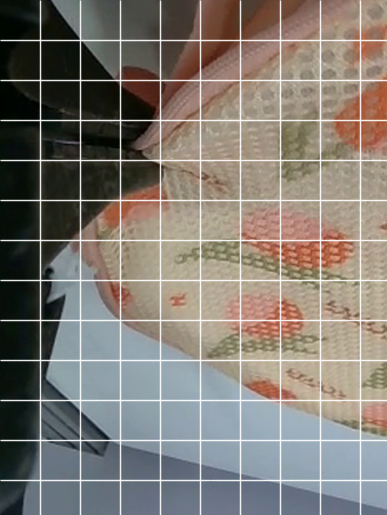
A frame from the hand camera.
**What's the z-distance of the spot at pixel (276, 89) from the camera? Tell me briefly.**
I'd estimate 116 millimeters.

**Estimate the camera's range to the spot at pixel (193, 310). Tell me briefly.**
I'd estimate 197 millimeters.

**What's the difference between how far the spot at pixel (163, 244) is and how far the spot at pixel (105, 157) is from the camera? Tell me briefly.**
The spot at pixel (163, 244) is 71 millimeters farther back.

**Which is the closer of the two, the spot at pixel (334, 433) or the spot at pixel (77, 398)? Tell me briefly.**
It looks like the spot at pixel (334, 433) is nearer.

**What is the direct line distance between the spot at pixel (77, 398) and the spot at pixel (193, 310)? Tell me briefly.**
356 millimeters

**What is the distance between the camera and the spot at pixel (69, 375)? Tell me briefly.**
It's 469 millimeters away.

